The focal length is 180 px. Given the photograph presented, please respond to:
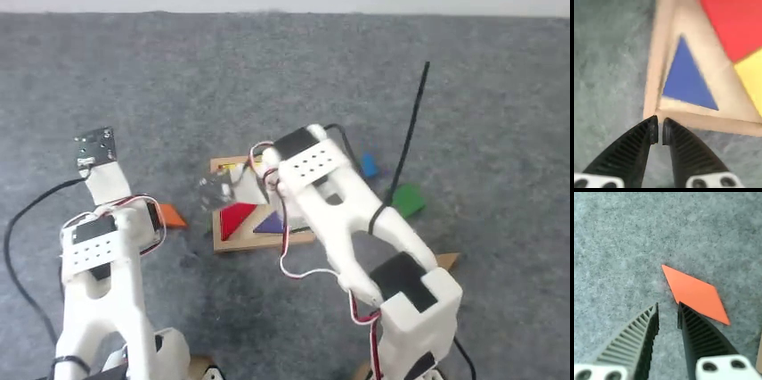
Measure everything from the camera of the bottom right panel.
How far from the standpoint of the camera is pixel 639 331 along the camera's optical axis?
0.098 meters

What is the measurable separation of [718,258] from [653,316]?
0.071 meters

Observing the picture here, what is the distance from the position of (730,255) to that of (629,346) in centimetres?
10.4

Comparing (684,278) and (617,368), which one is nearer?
(617,368)

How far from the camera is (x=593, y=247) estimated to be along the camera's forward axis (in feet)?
0.485

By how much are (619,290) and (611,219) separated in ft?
0.188

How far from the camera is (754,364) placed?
14.1 cm

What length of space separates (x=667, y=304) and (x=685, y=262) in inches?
1.48

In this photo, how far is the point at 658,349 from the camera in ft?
0.473

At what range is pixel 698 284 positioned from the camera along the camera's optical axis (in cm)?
13.5

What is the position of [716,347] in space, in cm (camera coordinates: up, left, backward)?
(-3.0, -2.4, -8.4)

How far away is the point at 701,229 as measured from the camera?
0.469 feet

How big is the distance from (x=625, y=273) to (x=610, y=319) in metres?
0.040

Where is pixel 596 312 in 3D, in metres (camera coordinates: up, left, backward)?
(-0.022, 0.059, -0.148)

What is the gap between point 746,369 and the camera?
69 mm

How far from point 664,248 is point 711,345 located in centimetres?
8.7

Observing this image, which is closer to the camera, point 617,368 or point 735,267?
point 617,368

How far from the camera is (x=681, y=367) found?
14.3 centimetres

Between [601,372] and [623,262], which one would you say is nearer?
[601,372]

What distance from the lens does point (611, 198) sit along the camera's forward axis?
0.484 ft

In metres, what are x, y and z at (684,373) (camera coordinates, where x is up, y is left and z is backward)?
(-0.071, -0.013, -0.143)
